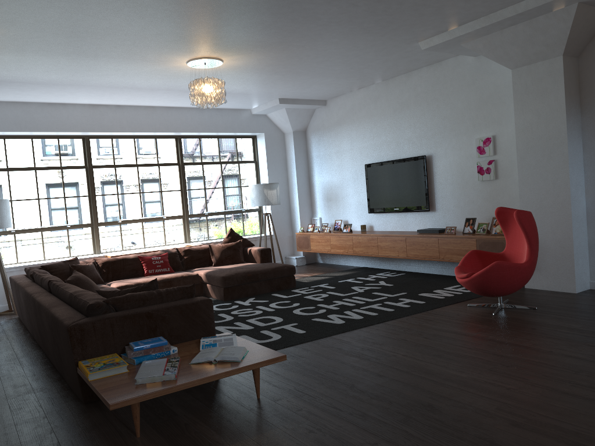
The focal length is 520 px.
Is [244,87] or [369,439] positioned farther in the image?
[244,87]

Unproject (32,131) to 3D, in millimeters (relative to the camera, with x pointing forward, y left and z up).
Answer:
(7578, 3892, 1346)

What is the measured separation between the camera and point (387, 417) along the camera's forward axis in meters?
2.88

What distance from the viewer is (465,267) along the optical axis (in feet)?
17.9

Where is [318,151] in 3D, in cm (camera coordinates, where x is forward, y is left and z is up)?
(966, -39, 133)

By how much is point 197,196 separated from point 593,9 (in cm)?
660

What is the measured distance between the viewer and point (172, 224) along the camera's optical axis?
30.0ft

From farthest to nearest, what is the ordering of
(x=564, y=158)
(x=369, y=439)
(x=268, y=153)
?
(x=268, y=153), (x=564, y=158), (x=369, y=439)

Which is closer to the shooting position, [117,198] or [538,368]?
[538,368]

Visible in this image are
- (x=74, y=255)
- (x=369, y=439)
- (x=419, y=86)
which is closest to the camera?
(x=369, y=439)

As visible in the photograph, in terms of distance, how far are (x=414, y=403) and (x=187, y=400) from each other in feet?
4.77

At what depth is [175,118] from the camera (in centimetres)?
879

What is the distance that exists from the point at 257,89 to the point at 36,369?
5132 mm

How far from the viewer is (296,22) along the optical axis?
509 cm

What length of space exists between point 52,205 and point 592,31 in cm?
759

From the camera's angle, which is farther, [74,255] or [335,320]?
[74,255]

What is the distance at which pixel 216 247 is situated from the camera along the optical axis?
7.92 m

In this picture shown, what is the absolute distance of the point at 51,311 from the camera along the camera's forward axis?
3989mm

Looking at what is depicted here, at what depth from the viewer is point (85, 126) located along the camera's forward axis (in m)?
7.99

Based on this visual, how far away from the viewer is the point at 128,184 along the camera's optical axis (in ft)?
28.5

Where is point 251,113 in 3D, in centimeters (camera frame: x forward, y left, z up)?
(961, 86, 204)

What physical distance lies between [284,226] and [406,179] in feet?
9.91

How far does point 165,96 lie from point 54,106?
1.66m
